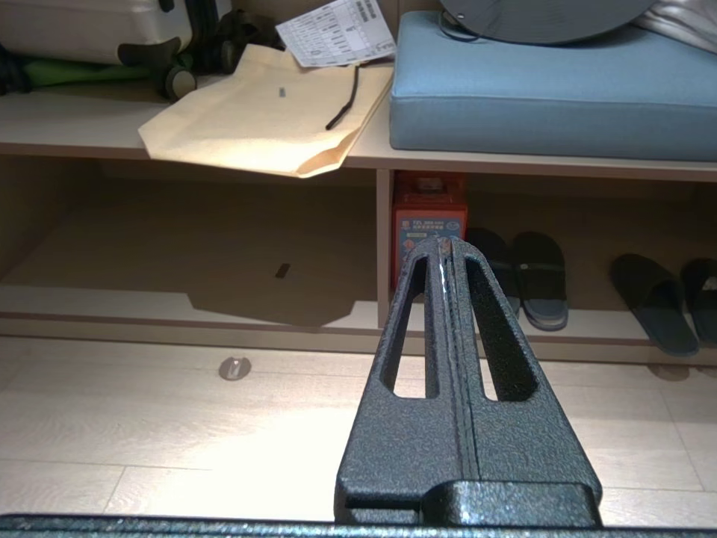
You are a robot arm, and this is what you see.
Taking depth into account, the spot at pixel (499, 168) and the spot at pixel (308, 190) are 680 millimeters apart.
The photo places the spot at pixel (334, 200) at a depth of 1244 millimeters.
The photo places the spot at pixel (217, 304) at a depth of 984 millimeters.
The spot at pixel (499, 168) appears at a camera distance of 686 millimeters.
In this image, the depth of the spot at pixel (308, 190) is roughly 1278 millimeters.
